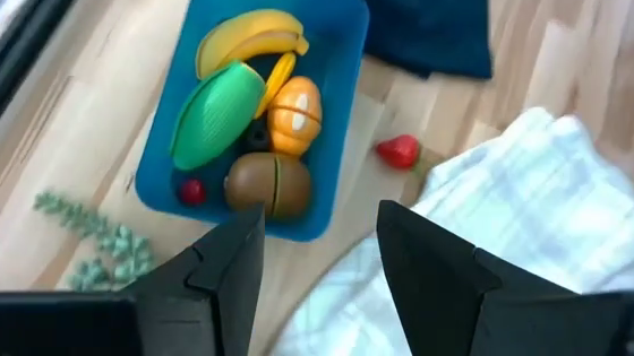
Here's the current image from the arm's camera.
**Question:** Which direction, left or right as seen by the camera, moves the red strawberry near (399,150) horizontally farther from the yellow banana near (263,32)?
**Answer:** right

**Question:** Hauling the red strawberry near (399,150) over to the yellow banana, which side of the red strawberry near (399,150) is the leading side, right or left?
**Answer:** left

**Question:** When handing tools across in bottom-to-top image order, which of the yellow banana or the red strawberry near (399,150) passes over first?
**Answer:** the red strawberry

